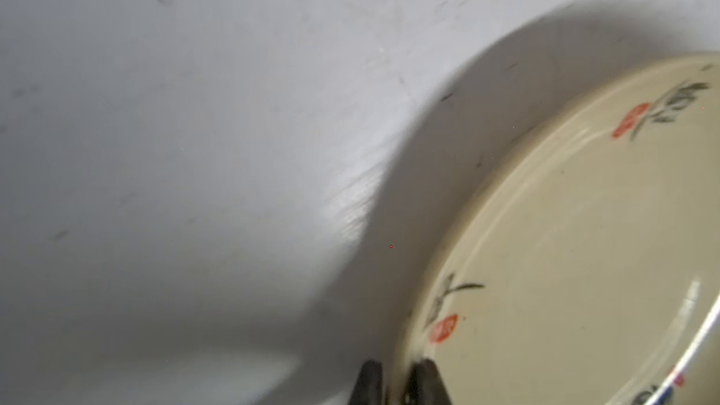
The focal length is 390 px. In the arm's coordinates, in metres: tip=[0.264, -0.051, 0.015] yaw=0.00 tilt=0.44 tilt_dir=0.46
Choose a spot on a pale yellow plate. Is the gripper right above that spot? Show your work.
Pale yellow plate: pixel (616, 275)
Going straight down, the gripper lands at: (392, 380)
Offset right in the image ≈ 0.075 m
Offset up in the image ≈ 0.008 m
Image right, in the arm's axes = (cos(yaw), sin(yaw)) = (cos(0.00), sin(0.00)) = (1.000, 0.000)
Image up, in the arm's axes = (-sin(yaw), cos(yaw)) = (0.000, 1.000)
Move = offset right × image right + offset up × image up = 0.075 × (1.000, 0.000) + 0.008 × (0.000, 1.000) = (0.075, 0.008) m
New position = tip + move = (0.264, -0.051) + (0.075, 0.008) = (0.339, -0.043) m
Length of the move = √(0.075² + 0.008²) = 0.075 m
Lined up (within 0.02 m)? 0.075 ≥ 0.02, so no
